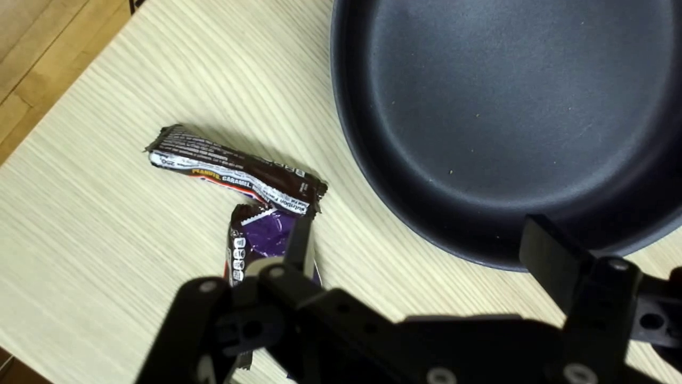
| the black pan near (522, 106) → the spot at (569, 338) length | 25 cm |
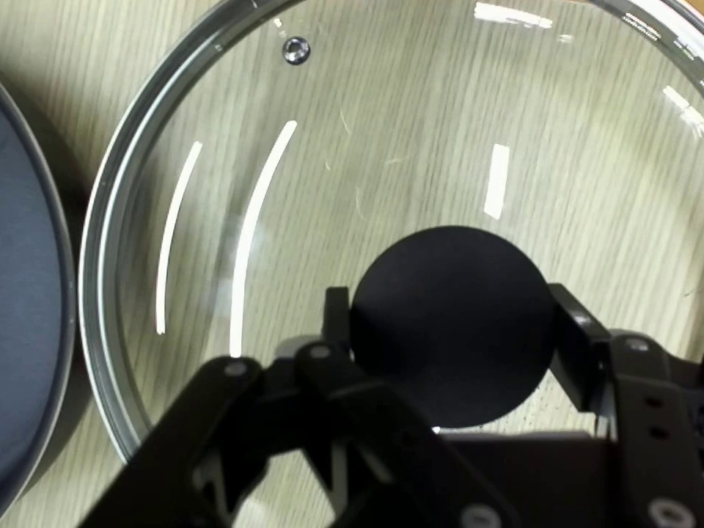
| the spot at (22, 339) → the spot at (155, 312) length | 7 cm |
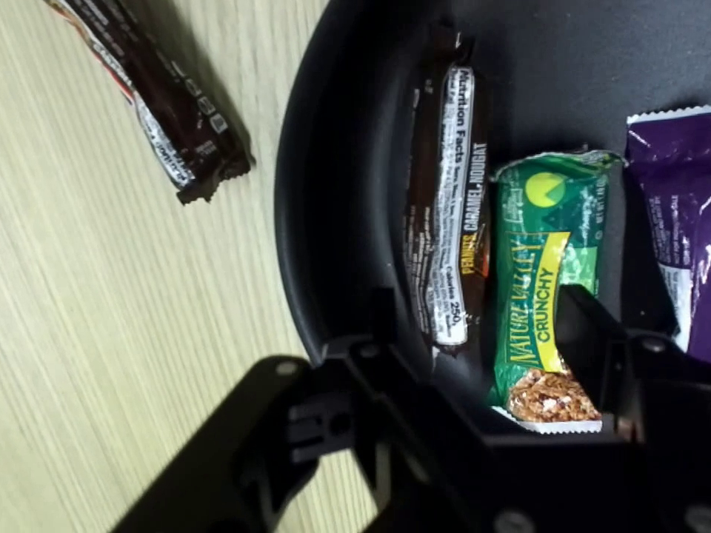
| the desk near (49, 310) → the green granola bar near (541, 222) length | 27 cm |
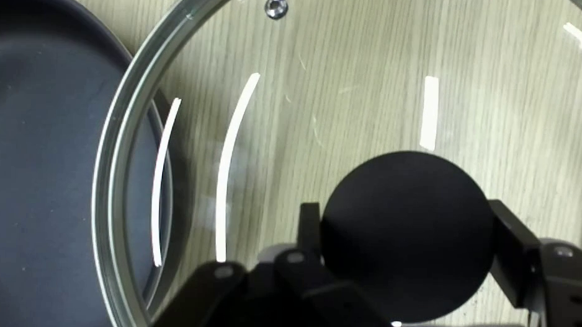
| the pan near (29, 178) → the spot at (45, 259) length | 6 cm |
